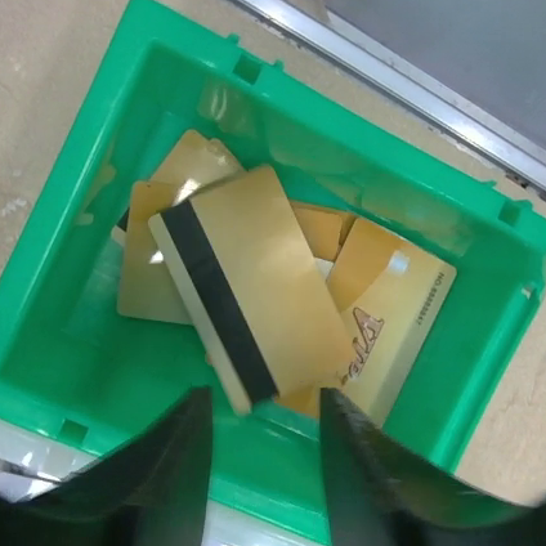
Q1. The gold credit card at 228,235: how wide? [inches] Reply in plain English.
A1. I'd say 2.1 inches.

